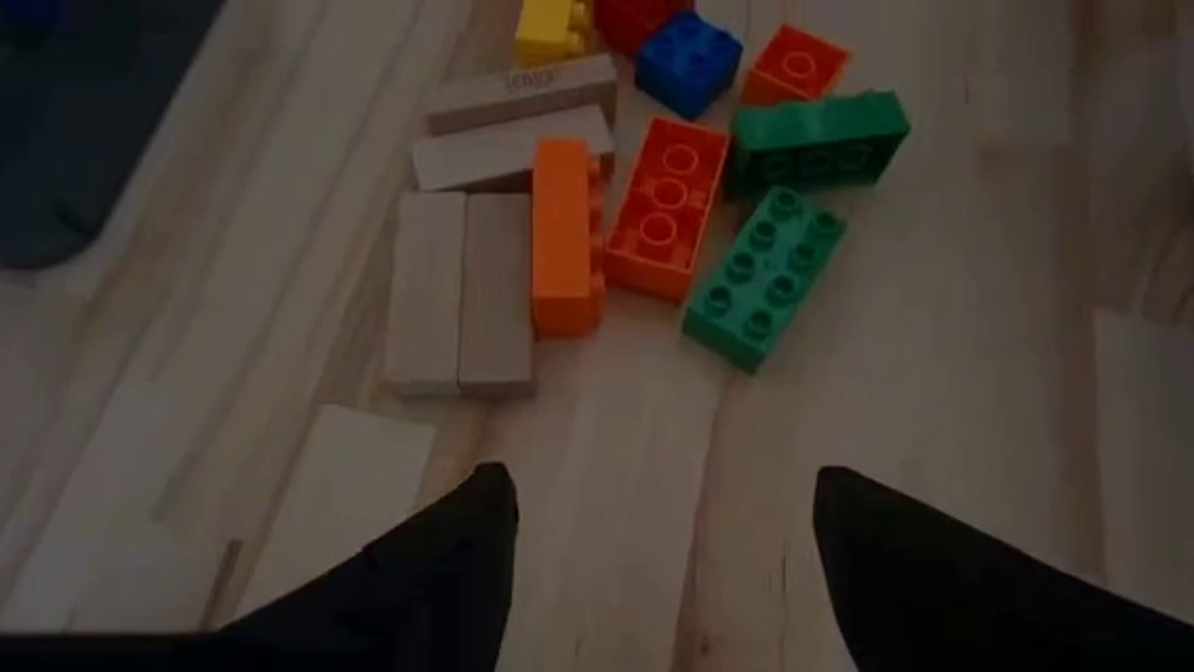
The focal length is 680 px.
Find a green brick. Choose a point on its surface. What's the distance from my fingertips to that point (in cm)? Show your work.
Where the fingertips would meet: pixel (676, 505), depth ≈ 11.0 cm
Green brick: pixel (746, 302), depth ≈ 23.9 cm
Ahead = object depth - fingertip depth = 23.9 - 11.0 = 12.9 cm
Right of the fingertips ≈ 3.6 cm
Down from the fingertips ≈ -4.9 cm
Straight-line distance = sqrt(ahead^2 + right^2 + down^2) = sqrt(12.9^2 + 3.6^2 + (-4.9)^2) = 14.3 cm
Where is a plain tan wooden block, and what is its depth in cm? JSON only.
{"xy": [498, 323], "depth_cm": 23.7}
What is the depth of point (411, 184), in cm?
27.3
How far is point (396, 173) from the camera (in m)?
0.28
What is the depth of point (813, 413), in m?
0.24
